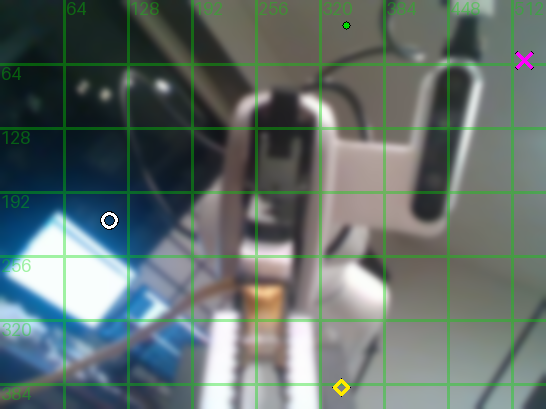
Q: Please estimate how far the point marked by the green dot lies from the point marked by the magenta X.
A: Around 0.89 m
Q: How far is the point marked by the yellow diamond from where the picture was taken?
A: Around 0.11 m
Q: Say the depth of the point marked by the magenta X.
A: Around 2.04 m
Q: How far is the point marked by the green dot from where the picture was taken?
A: Around 2.59 m
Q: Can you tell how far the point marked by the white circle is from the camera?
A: Around 3.49 m
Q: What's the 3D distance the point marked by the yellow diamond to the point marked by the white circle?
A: Around 3.56 m
